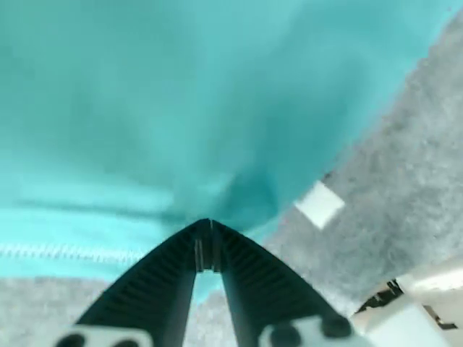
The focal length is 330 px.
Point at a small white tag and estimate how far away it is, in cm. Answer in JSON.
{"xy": [318, 204], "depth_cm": 15.6}
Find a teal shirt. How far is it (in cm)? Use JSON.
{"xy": [181, 94], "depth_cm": 10.7}
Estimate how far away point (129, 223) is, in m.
0.129
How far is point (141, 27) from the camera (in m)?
0.093
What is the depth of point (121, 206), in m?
0.124
